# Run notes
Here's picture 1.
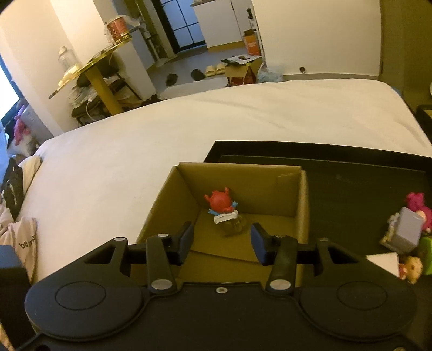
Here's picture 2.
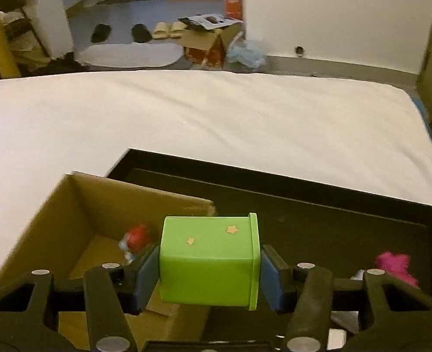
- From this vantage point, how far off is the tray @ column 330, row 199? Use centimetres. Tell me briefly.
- Somewhere near 37.3 cm.
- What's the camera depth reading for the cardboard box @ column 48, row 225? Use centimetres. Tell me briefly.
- I'd estimate 27.9 cm.
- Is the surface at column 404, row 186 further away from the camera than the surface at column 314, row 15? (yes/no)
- No.
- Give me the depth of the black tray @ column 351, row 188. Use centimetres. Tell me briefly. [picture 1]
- Around 26.1 cm.
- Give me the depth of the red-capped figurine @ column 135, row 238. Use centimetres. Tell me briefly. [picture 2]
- Maybe 29.4 cm.
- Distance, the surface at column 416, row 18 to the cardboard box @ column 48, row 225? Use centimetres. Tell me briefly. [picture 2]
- Best guess: 163.9 cm.
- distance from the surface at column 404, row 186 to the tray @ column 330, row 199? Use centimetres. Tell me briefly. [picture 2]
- Looks like 11.5 cm.
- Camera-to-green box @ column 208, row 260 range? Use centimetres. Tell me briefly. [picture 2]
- Close to 12.3 cm.
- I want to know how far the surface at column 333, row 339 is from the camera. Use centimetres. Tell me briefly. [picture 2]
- It's roughly 24.8 cm from the lens.
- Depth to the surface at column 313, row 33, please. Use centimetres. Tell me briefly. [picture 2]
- Looks like 138.5 cm.
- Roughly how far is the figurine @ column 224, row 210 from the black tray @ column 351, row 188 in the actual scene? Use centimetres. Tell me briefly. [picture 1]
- Roughly 19.5 cm in a straight line.
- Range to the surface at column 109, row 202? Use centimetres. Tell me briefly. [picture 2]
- That's 30.6 cm.
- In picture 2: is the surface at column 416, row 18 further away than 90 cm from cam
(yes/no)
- Yes.
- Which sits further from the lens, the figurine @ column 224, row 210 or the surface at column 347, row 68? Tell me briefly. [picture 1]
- The surface at column 347, row 68, by depth.
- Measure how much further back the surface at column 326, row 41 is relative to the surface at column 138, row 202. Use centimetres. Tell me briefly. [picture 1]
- About 64.8 cm.
